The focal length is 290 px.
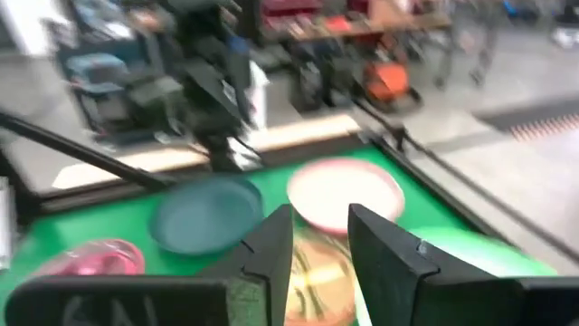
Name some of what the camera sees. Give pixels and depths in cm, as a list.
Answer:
- amber plate [316,281]: 40.0 cm

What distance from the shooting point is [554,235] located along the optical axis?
1531 mm

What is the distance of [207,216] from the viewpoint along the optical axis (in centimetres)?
51.9

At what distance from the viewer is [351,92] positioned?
308.3 cm

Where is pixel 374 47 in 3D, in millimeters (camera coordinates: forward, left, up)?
(3272, -934, 1316)

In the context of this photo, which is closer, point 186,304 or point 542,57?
point 186,304

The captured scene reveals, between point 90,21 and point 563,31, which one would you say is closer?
point 90,21

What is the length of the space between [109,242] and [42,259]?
101mm

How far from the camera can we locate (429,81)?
11.719 ft

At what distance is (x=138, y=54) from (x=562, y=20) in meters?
5.892

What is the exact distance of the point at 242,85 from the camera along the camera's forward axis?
30.1 centimetres

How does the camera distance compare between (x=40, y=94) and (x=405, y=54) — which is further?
(x=40, y=94)

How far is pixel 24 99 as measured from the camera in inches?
135.35

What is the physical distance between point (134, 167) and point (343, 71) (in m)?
2.654

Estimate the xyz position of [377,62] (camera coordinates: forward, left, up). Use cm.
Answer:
(293.8, -86.5, 102.7)

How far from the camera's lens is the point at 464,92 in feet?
10.625

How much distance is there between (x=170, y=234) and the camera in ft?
1.597

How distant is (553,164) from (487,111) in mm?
896
